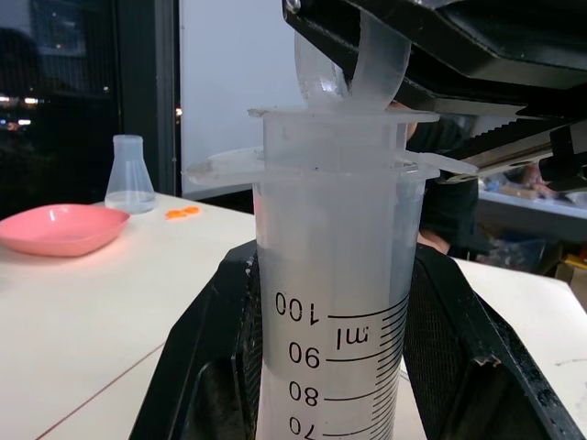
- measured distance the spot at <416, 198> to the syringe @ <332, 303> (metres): 0.03
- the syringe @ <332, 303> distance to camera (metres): 0.07
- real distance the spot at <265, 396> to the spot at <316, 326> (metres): 0.03
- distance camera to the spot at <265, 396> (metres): 0.09
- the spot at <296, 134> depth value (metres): 0.07
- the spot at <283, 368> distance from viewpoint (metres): 0.08
